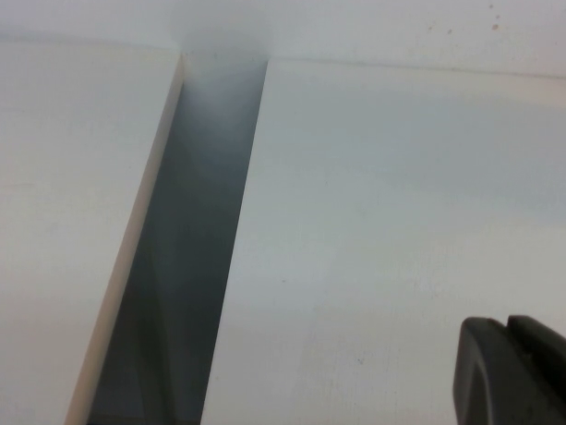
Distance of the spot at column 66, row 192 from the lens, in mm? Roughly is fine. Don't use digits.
Four hundred twenty-two millimetres.
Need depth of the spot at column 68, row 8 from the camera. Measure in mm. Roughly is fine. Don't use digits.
Six hundred twenty-four millimetres.
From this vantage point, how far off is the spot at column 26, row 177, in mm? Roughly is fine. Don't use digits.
Four hundred thirty-three millimetres.
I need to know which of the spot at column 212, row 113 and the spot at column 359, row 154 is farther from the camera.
The spot at column 212, row 113.
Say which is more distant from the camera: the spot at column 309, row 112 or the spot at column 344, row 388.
The spot at column 309, row 112.
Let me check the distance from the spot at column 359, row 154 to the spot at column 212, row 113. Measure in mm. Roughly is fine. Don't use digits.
Two hundred sixty-eight millimetres.
